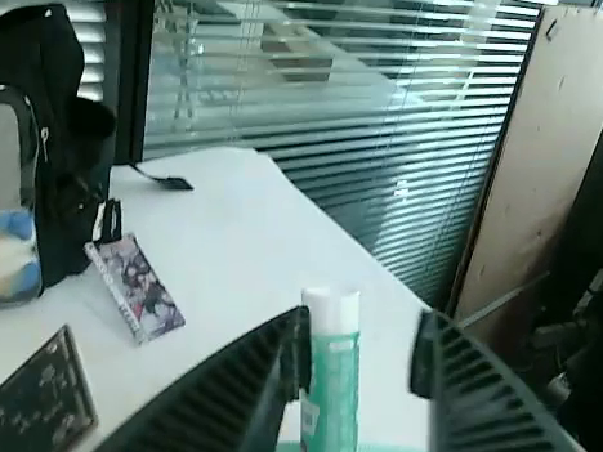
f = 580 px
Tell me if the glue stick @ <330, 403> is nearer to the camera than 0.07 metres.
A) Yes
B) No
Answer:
B) No
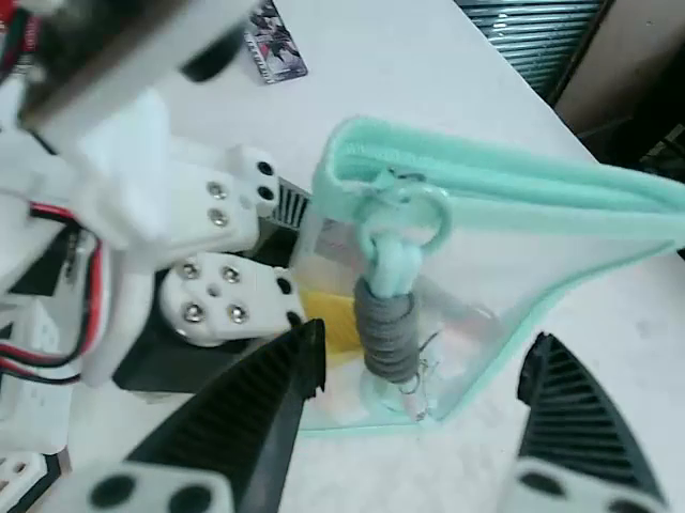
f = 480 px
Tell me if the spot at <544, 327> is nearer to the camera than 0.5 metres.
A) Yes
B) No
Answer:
A) Yes
